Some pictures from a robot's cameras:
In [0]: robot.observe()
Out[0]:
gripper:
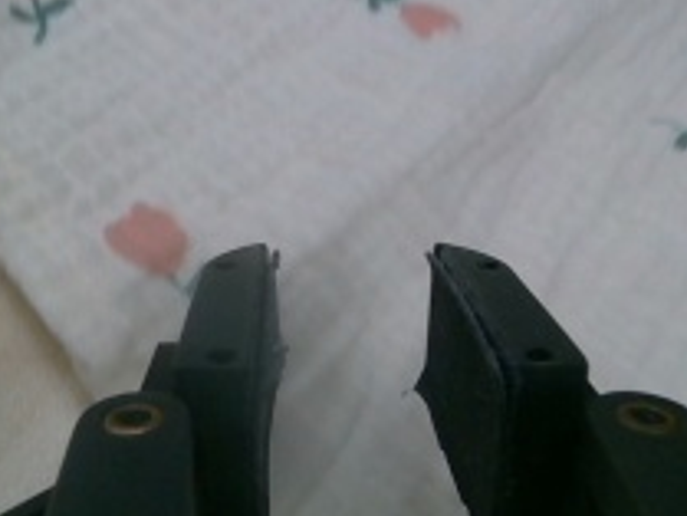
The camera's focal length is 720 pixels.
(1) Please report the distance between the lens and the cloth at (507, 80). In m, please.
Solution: 0.178 m.
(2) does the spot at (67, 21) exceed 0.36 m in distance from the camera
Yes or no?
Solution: No.
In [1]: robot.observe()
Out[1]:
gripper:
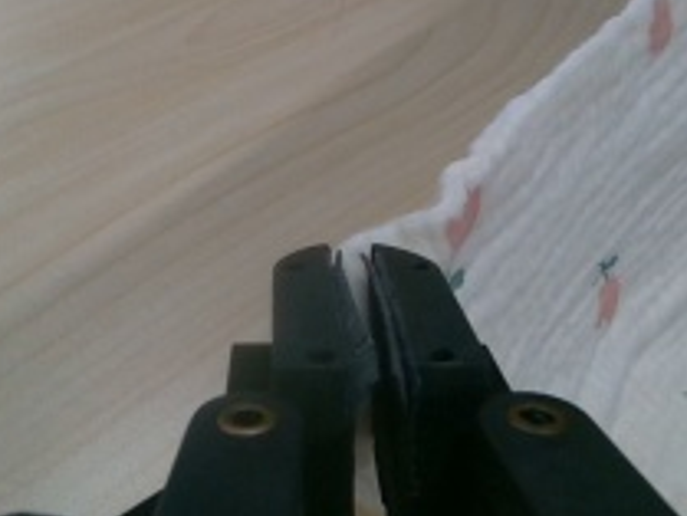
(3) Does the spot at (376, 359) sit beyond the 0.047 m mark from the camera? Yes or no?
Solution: Yes.
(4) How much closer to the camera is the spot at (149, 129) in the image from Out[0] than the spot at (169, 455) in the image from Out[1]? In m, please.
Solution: 0.032 m.
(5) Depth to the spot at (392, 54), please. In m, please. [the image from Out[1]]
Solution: 0.305 m.
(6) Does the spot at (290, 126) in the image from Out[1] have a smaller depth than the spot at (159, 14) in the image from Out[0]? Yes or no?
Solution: No.
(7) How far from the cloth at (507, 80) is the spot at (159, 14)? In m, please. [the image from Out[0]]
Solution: 0.084 m.
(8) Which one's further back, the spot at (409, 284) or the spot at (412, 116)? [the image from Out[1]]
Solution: The spot at (412, 116).
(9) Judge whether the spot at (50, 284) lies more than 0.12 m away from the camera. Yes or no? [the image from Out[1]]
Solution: Yes.
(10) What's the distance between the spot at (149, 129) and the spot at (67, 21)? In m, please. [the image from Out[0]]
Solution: 0.032 m.
